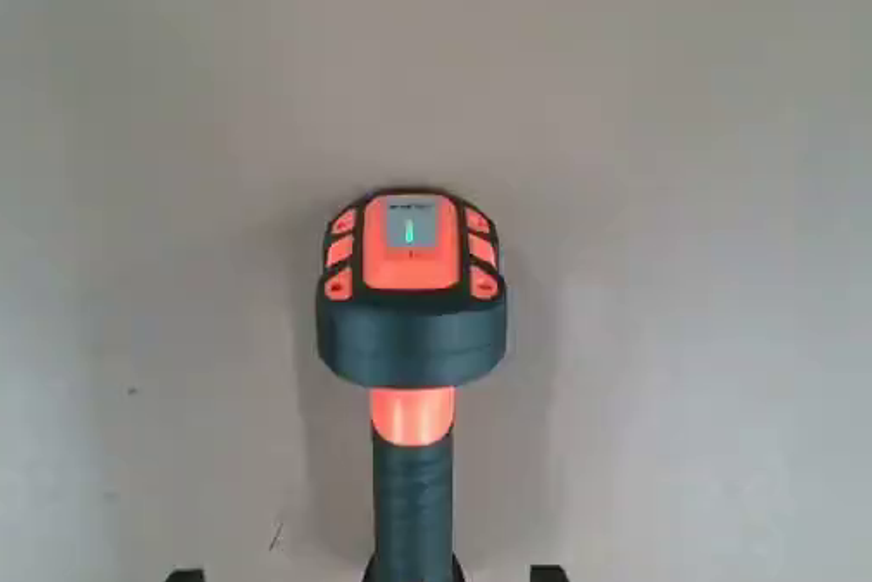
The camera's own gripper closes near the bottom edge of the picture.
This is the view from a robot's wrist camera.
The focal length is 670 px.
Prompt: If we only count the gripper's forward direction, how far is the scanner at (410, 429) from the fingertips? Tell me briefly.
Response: 86 mm.

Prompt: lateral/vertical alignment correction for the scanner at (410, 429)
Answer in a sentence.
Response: Go 8 mm to the right and 15 mm up.

